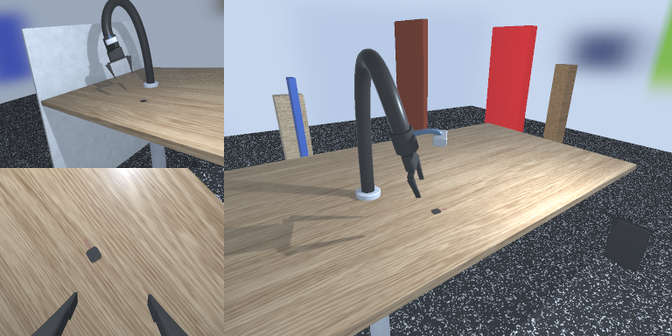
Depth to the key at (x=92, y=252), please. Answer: around 29.9 cm
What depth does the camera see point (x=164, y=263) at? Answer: around 26.8 cm
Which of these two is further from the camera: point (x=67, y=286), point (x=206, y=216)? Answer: point (x=67, y=286)
